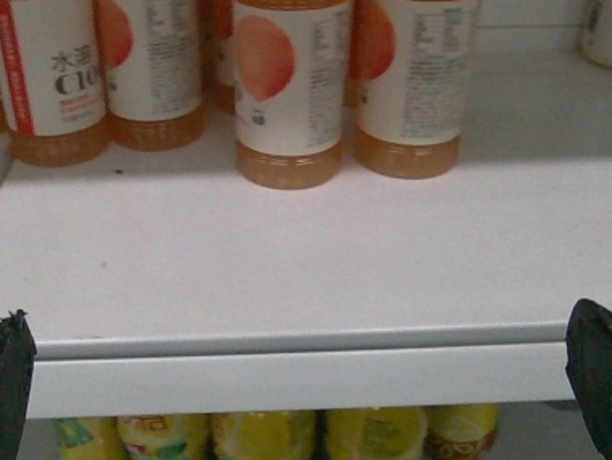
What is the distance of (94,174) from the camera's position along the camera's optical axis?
38.7cm

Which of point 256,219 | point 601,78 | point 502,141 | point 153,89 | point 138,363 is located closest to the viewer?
point 138,363

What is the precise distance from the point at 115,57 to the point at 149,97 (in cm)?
3.1

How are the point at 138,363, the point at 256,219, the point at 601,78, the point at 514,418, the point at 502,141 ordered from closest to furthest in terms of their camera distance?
the point at 138,363 < the point at 256,219 < the point at 502,141 < the point at 601,78 < the point at 514,418

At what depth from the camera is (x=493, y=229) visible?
355 mm

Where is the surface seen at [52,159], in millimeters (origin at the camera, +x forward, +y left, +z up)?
(387, 156, 43)

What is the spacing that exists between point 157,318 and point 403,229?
13.9 cm

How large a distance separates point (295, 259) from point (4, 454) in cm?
24.3

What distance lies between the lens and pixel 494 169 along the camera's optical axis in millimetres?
406

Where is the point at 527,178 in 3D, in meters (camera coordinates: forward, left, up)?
(0.398, -0.129, 0.030)

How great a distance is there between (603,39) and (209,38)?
0.321m

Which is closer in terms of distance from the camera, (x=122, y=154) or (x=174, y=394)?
(x=174, y=394)

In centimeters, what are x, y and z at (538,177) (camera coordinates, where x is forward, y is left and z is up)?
(40.1, -13.6, 3.1)

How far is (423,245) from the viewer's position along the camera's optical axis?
34.0 cm

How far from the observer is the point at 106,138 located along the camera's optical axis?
0.406 meters

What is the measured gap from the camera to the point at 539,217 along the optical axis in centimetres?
36.5

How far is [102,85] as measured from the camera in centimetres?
39.1

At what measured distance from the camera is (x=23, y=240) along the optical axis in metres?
0.330

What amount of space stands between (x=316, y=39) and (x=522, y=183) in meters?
0.152

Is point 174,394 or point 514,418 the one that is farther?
point 514,418

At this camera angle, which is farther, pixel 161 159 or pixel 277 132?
pixel 161 159

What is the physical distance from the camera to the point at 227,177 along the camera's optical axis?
15.32 inches

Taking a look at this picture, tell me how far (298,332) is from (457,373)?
7.2 cm
